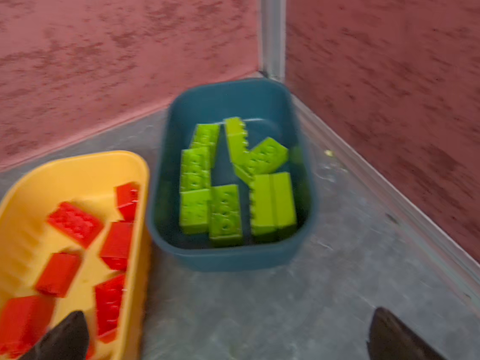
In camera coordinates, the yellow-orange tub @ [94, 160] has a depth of 34.7cm.
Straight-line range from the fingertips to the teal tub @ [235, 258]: 15.8cm.
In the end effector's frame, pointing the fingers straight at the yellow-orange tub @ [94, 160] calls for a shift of 15.3cm left and 6.4cm down.
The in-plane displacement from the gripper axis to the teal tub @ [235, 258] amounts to 1.3cm right and 9.2cm down.
